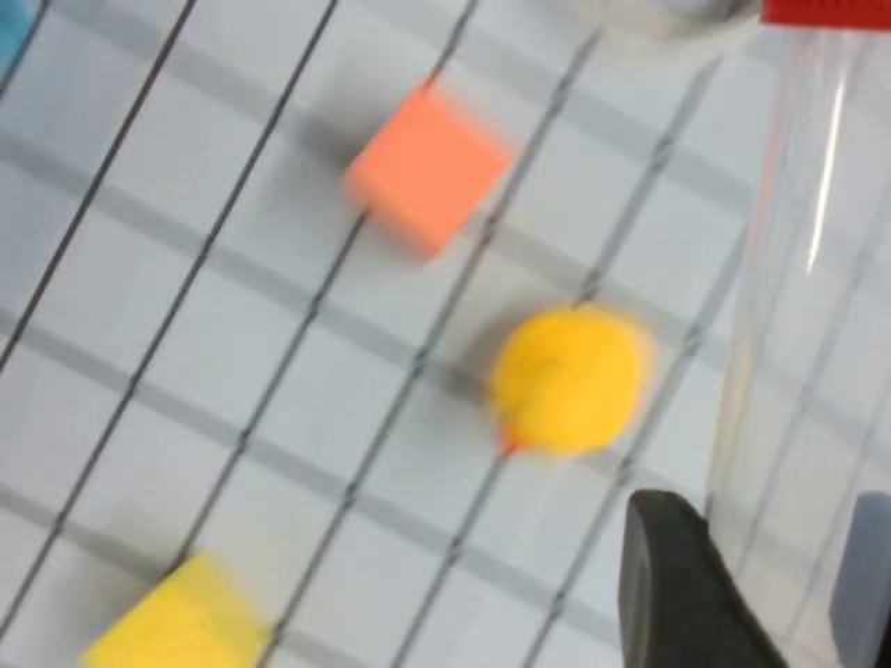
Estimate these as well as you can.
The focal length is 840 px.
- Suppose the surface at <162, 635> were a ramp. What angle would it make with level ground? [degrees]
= 3
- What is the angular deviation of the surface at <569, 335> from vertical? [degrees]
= 52
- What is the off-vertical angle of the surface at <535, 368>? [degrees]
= 40
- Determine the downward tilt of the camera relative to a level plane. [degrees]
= 86
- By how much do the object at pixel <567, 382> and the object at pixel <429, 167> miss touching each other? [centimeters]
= 4
